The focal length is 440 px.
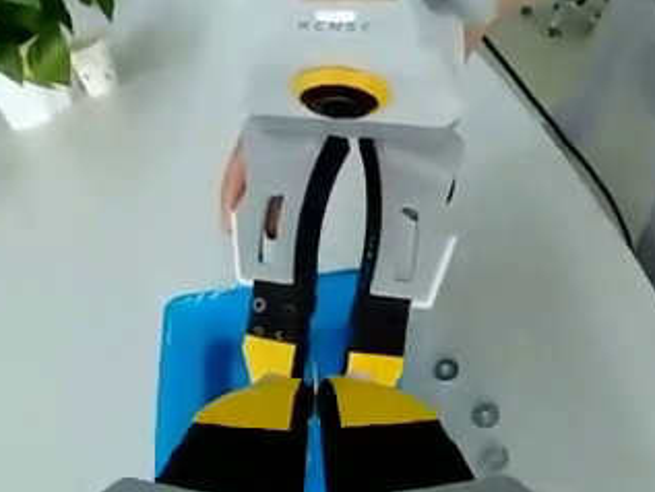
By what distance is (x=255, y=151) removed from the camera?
16.5cm

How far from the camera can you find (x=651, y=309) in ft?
0.81

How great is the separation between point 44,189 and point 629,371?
56.4cm

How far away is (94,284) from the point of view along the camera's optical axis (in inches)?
12.73

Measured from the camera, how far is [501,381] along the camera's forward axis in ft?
0.80

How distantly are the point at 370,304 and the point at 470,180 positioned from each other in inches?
9.16

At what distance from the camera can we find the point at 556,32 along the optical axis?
6.540ft

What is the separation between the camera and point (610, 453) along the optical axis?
197 millimetres

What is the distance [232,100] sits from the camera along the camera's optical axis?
480 millimetres

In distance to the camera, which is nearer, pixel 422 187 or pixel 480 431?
pixel 422 187

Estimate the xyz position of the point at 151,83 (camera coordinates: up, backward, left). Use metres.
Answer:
(0.221, -0.543, 0.246)

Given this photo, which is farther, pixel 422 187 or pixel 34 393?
pixel 34 393

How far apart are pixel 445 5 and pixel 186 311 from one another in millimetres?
210

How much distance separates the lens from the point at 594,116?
34.4cm

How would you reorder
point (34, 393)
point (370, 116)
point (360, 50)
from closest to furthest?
1. point (360, 50)
2. point (370, 116)
3. point (34, 393)

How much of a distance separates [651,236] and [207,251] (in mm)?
363

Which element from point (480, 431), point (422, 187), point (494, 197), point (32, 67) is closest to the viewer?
point (422, 187)

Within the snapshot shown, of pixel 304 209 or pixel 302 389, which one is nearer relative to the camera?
pixel 302 389

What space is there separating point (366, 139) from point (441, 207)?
1.52 inches

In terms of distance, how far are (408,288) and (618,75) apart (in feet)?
1.06

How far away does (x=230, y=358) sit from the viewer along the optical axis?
10.70 inches

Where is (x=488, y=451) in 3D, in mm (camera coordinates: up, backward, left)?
(-119, -216, -90)

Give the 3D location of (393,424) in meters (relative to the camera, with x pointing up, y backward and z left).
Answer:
(-0.038, -0.086, -0.014)
